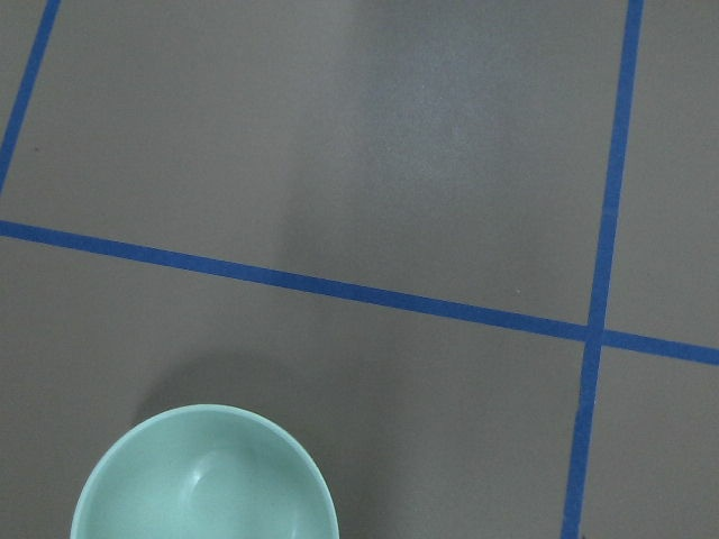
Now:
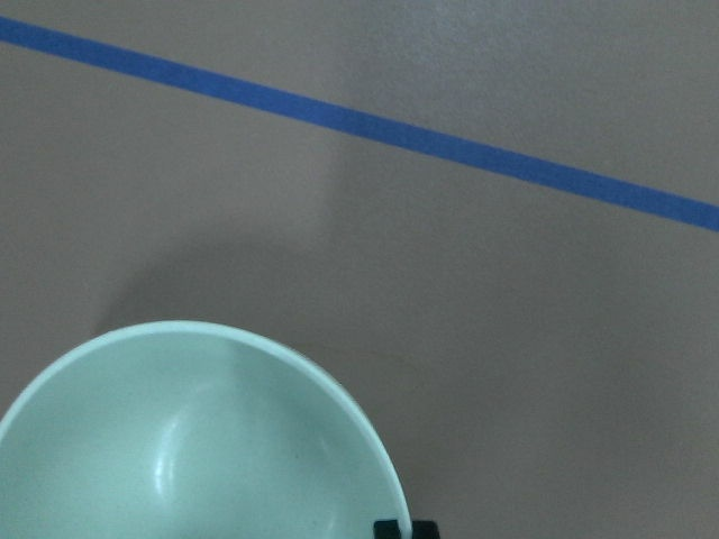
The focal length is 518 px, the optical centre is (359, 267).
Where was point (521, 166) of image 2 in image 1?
[374, 298]
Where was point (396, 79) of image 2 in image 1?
[290, 249]
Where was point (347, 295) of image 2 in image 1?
[267, 392]
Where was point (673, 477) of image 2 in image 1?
[492, 501]
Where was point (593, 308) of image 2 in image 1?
[428, 388]
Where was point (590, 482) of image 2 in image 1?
[436, 509]
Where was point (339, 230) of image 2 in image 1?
[260, 349]
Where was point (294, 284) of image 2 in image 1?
[232, 387]
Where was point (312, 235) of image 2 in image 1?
[242, 353]
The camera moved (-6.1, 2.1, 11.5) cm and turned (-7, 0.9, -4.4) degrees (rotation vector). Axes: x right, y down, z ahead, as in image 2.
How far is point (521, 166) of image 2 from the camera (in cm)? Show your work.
Match in image 1: (374, 298)
Lens distortion: small
Without the rotation = (374, 298) rotated by (7, -0.9, 4.4) degrees = (366, 235)
Parallax in x = 366 - 521 = -155 px
Pixels from centre = 366 - 359 = 7 px
Depth = (focal length * move right - pixels from centre * move ahead) / parallax = (518 * (-6.1) - 7 * 11.5) / (-155) = (-3159.8 - 80.5) / (-155) = -3240.3 / (-155) = 20.9 cm
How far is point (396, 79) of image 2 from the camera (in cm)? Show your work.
Match in image 1: (290, 249)
Lens distortion: small
Without the rotation = (290, 249) rotated by (7, -0.9, 4.4) degrees = (285, 179)
Parallax in x = 285 - 396 = -111 px
Pixels from centre = 285 - 359 = -74 px
Depth = (focal length * move right - pixels from centre * move ahead) / parallax = (518 * (-6.1) - (-74) * 11.5) / (-111) = (-3159.8 - (-851)) / (-111) = -2308.8 / (-111) = 20.8 cm
